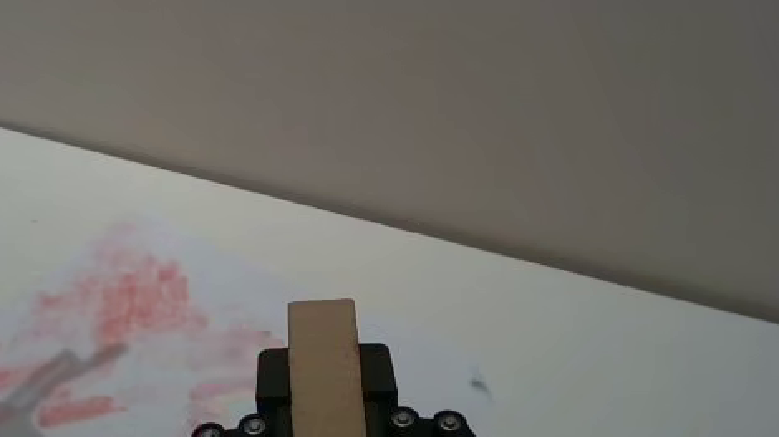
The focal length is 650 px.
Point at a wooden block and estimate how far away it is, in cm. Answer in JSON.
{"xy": [325, 340], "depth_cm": 15.8}
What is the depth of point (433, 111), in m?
0.386
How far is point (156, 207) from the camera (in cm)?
47.9
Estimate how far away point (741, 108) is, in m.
0.303
